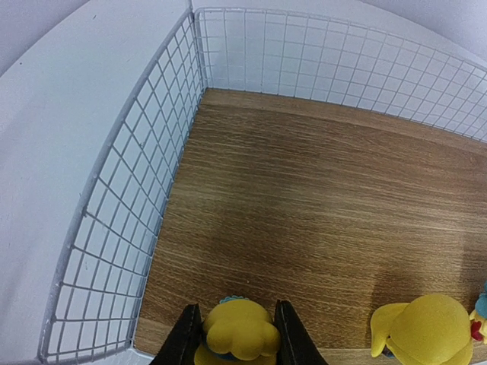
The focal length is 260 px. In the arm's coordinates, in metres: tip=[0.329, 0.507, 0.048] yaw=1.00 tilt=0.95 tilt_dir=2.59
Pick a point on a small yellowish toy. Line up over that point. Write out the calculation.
Small yellowish toy: pixel (237, 333)
Where the gripper would land: (236, 316)
Error right in the image ≈ 0.001 m
Error up in the image ≈ -0.005 m
Image right, in the arm's axes = (cos(yaw), sin(yaw)) = (cos(1.00), sin(1.00)) = (0.540, 0.841)
Image up, in the arm's axes = (-sin(yaw), cos(yaw)) = (-0.841, 0.540)
Move = error right × image right + error up × image up = 0.001 × (0.540, 0.841) + (-0.005) × (-0.841, 0.540) = (0.005, -0.002) m
Target = tip + move = (0.329, 0.507) + (0.005, -0.002) = (0.334, 0.505) m
Distance to move = √(0.005² + (-0.002)²) = 0.005 m
Lined up already (within 0.02 m)? 0.005 < 0.02, so yes
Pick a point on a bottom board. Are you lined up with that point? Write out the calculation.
Bottom board: pixel (304, 189)
Where the gripper would land: (236, 316)
Error right in the image ≈ 0.042 m
Error up in the image ≈ 0.072 m
Image right, in the arm's axes = (cos(yaw), sin(yaw)) = (cos(1.00), sin(1.00)) = (0.540, 0.841)
Image up, in the arm's axes = (-sin(yaw), cos(yaw)) = (-0.841, 0.540)
Move = error right × image right + error up × image up = 0.042 × (0.540, 0.841) + 0.072 × (-0.841, 0.540) = (-0.038, 0.074) m
Target = tip + move = (0.329, 0.507) + (-0.038, 0.074) = (0.291, 0.581) m
Distance to move = √((-0.038)² + 0.074²) = 0.083 m
Lined up (within 0.02 m)? 0.083 ≥ 0.02, so no
